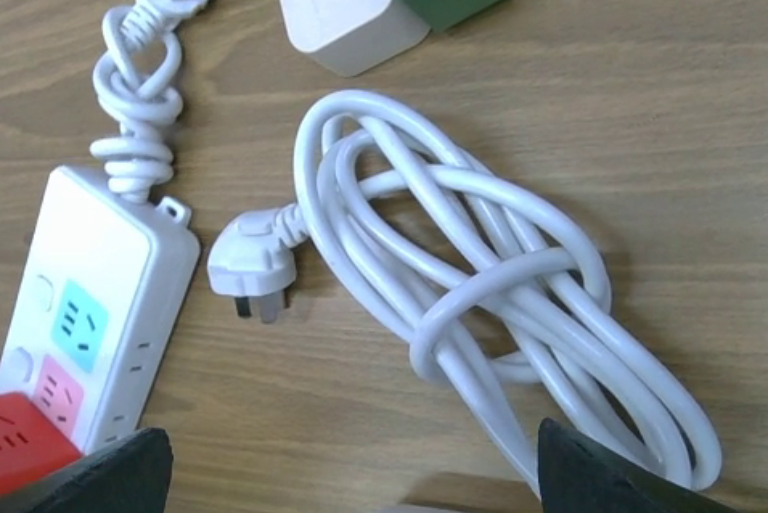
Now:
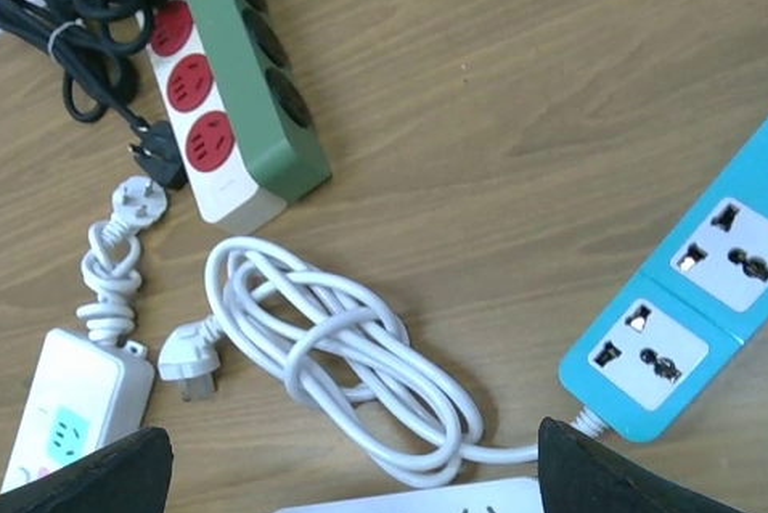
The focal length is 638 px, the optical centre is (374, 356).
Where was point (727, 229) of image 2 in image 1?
out of view
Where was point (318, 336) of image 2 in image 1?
[478, 295]
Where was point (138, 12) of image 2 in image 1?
out of view
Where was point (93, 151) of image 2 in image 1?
out of view
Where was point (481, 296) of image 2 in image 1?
[754, 255]
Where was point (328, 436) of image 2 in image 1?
[449, 411]
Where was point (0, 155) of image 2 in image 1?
out of view
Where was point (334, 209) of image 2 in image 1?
[511, 54]
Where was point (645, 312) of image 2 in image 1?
out of view
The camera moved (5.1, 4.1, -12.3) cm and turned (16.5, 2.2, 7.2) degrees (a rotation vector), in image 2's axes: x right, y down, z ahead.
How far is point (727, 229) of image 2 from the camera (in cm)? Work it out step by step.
In image 1: out of view, so can't triangulate
Depth by eye ≈ 24.1 cm
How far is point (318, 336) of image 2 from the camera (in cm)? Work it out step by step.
In image 1: (478, 295)
Lens distortion: small
Corrected for the turn = (478, 295) rotated by (-16.5, -2.2, -7.2) degrees = (457, 469)
Parallax in x = 457 - 318 = 139 px
Pixels from centre = 457 - 374 = 83 px
Depth = (focal length · move right - pixels from centre · move ahead) / parallax = (638 · 5.1 - 83 · (-12.3)) / 139 = (3253.8 - (-1020.9)) / 139 = 4274.7 / 139 = 30.8 cm
